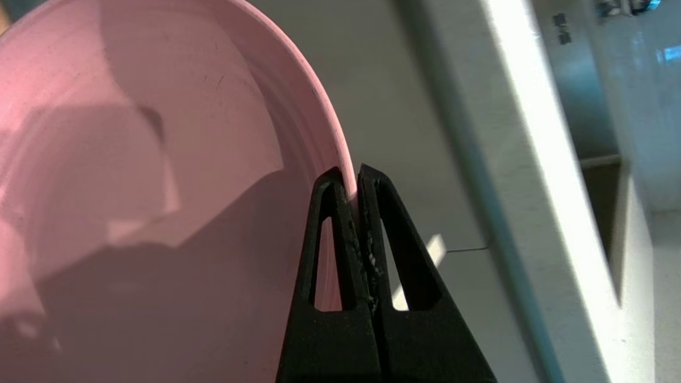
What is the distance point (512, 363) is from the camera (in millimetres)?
397

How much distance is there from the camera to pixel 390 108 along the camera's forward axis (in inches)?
13.83

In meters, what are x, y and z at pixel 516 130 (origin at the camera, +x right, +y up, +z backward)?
(0.124, 0.043, -0.303)

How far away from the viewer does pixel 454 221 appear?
0.364 metres

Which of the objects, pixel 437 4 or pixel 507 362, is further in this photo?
pixel 507 362

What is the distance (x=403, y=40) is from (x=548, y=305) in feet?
0.798

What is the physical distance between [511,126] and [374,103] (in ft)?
0.363

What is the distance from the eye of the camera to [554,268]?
335mm

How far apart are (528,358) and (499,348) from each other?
2.6 centimetres

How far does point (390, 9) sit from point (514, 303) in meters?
0.263

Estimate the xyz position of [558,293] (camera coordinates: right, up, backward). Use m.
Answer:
(0.175, -0.082, -0.342)

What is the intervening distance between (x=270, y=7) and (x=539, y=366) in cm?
40.3

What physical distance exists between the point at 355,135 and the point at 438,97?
3.45 inches

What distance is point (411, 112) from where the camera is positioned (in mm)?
341

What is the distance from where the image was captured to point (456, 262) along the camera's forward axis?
15.05 inches

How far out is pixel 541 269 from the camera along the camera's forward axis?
33.9 centimetres

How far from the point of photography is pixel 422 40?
0.310 meters

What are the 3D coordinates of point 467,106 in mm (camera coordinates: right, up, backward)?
(92, 62, -312)

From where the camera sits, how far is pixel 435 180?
357mm
